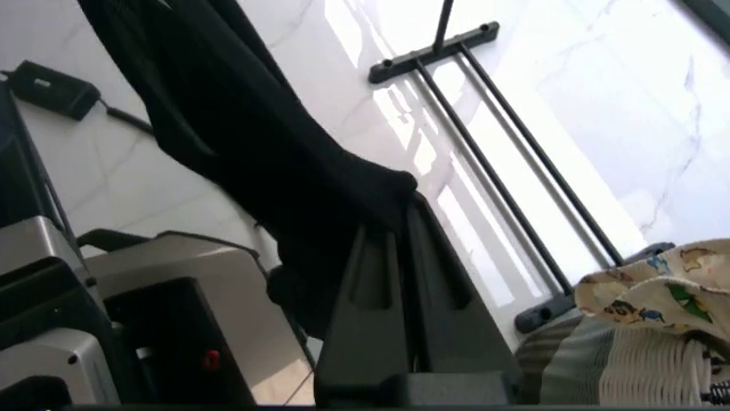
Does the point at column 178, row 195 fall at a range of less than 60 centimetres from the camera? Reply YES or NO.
NO
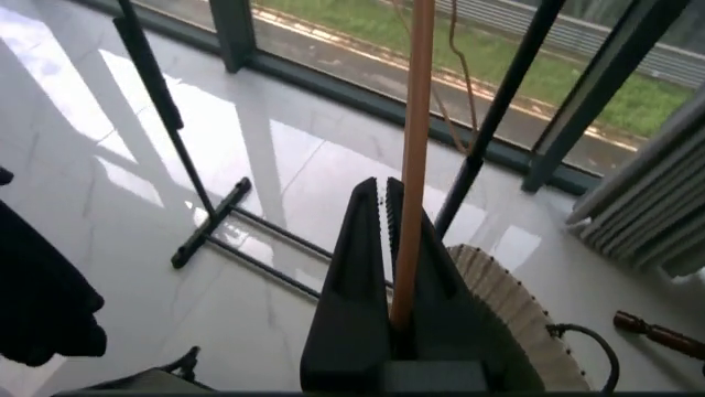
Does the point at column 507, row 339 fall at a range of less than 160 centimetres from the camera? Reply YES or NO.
YES
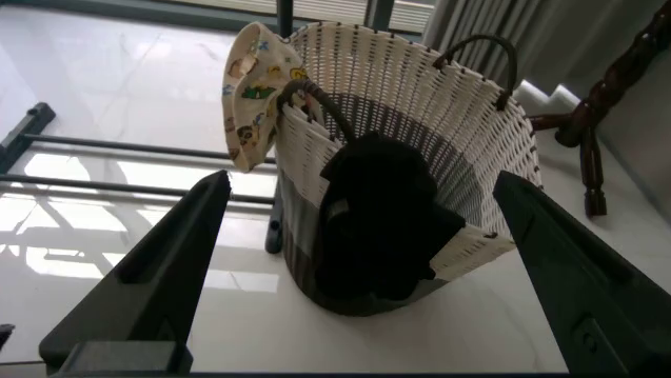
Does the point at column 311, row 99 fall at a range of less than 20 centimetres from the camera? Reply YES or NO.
NO
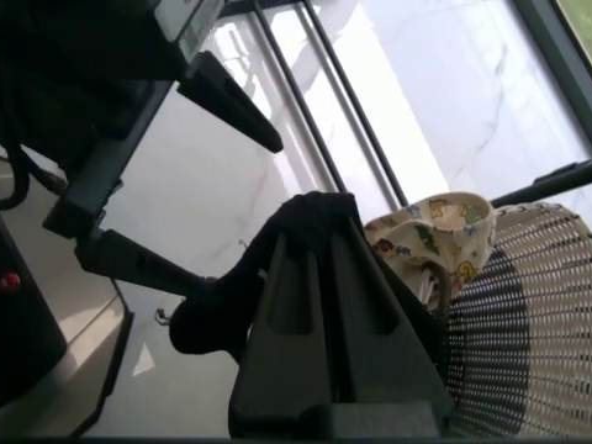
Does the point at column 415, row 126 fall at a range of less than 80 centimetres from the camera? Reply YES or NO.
NO
